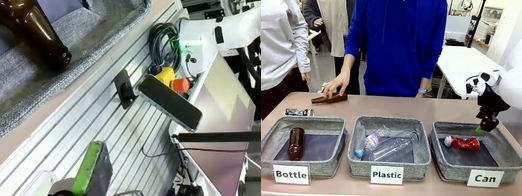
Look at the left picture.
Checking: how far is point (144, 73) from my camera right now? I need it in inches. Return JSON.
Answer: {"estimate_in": 31.5}
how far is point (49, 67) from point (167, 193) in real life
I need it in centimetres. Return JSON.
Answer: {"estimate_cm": 69.3}
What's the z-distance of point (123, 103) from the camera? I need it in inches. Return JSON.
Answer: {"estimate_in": 27.8}
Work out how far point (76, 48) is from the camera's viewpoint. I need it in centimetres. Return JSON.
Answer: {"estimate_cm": 32.9}
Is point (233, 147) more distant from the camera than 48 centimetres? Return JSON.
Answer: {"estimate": true}
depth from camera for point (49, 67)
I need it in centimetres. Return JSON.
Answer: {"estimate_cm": 29.1}
